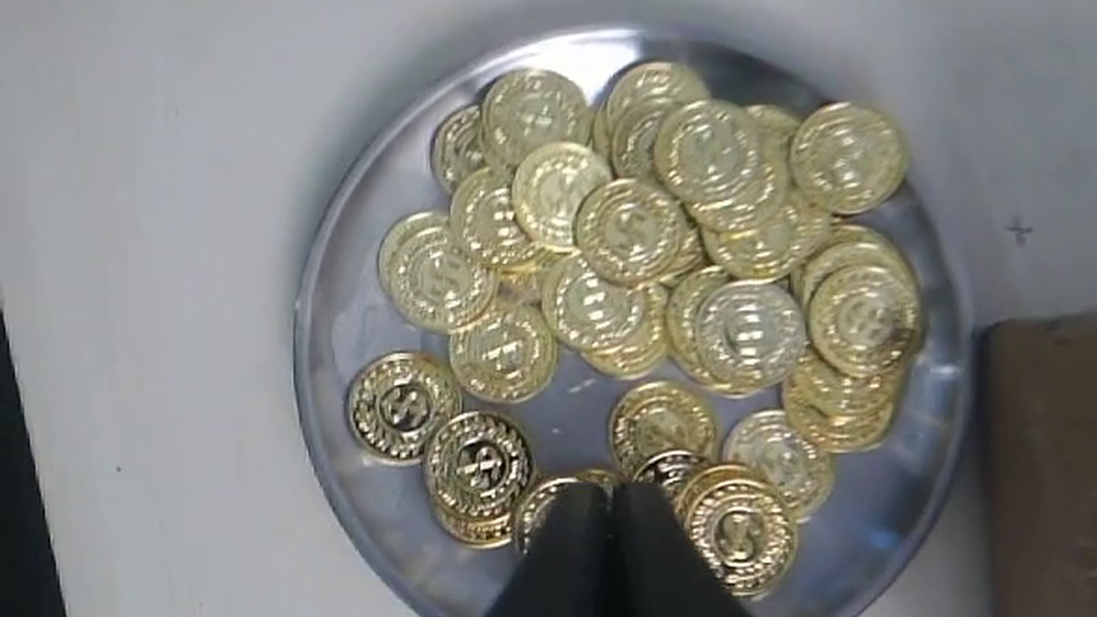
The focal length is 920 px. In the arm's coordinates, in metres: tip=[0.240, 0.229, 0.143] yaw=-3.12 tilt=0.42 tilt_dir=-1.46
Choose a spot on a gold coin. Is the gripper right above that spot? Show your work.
Gold coin: pixel (400, 397)
Where the gripper would land: (610, 438)
Error right in the image ≈ -0.064 m
Error up in the image ≈ 0.011 m
Image right, in the arm's axes = (cos(yaw), sin(yaw)) = (cos(-3.12), sin(-3.12)) = (-1.000, -0.022)
Image up, in the arm's axes = (-sin(yaw), cos(yaw)) = (0.022, -1.000)
Move = error right · image right + error up · image up = -0.064 · (-1.000, -0.022) + 0.011 · (0.022, -1.000) = (0.064, -0.010) m
Target = tip + move = (0.240, 0.229) + (0.064, -0.010) = (0.304, 0.219) m
Length of the move = √(0.064² + (-0.010)²) = 0.065 m
Lined up (within 0.02 m)? 0.065 ≥ 0.02, so no
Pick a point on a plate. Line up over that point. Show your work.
Plate: pixel (866, 533)
Where the gripper would land: (610, 438)
Error right in the image ≈ 0.076 m
Error up in the image ≈ -0.026 m
Image right, in the arm's axes = (cos(yaw), sin(yaw)) = (cos(-3.12), sin(-3.12)) = (-1.000, -0.022)
Image up, in the arm's axes = (-sin(yaw), cos(yaw)) = (0.022, -1.000)
Move = error right · image right + error up · image up = 0.076 · (-1.000, -0.022) + (-0.026) · (0.022, -1.000) = (-0.077, 0.024) m
Target = tip + move = (0.240, 0.229) + (-0.077, 0.024) = (0.163, 0.253) m
Length of the move = √((-0.077)² + 0.024²) = 0.081 m
Lined up already (within 0.02 m)? 0.081 ≥ 0.02, so no
